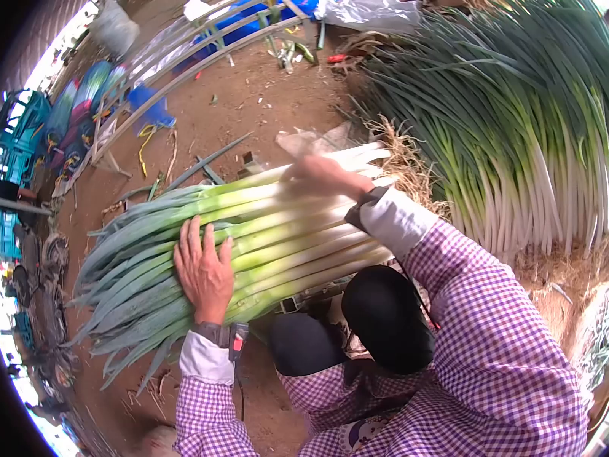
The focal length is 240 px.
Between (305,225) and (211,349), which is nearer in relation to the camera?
(211,349)

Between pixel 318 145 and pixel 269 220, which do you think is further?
pixel 318 145

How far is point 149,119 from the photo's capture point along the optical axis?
3.658 feet

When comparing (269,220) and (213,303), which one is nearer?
(213,303)

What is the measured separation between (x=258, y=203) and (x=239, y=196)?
38 millimetres

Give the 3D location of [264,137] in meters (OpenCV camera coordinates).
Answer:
(-0.174, -0.384, 0.937)

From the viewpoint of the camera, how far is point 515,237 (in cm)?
46.9

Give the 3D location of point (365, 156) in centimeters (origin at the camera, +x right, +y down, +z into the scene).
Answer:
(13.0, -15.7, 47.8)

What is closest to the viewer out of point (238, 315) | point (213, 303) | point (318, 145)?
point (213, 303)

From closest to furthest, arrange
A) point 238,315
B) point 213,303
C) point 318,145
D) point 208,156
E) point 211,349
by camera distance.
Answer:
point 211,349, point 213,303, point 238,315, point 318,145, point 208,156

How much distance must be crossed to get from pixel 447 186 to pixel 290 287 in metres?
0.625

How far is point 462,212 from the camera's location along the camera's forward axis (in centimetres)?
64.1

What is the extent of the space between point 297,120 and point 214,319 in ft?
2.740

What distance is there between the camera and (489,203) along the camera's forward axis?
575mm

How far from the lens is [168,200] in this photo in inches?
18.12

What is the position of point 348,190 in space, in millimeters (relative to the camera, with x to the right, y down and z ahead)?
(68, -58, 351)

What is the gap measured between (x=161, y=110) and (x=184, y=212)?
1.165m

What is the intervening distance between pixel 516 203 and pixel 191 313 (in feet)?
2.772

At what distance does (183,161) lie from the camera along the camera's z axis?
1025mm

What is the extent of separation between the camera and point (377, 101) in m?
0.812

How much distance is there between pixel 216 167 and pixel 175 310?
2.448 feet

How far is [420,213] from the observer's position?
0.296m

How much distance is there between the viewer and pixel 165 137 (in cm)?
107.3
